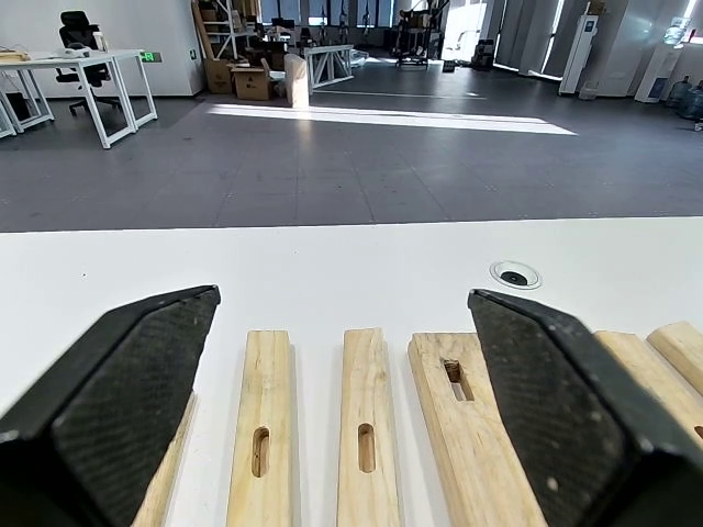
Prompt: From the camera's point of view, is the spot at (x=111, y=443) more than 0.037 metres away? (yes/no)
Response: Yes

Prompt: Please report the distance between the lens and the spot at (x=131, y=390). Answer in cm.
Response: 6.0

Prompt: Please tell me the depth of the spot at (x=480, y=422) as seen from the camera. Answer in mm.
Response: 224

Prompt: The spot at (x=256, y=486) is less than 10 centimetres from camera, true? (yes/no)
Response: No

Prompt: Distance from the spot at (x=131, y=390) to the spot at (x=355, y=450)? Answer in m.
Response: 0.176

